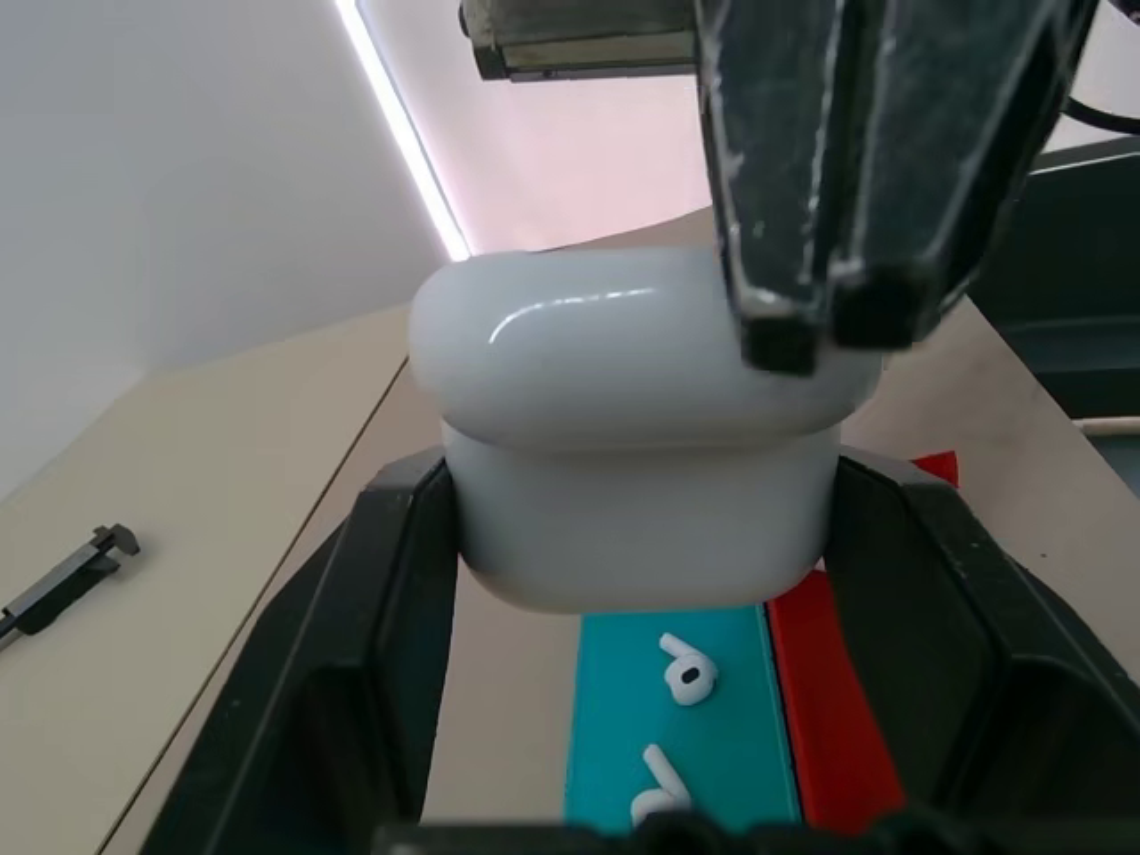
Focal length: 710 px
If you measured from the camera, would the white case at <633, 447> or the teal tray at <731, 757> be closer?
the white case
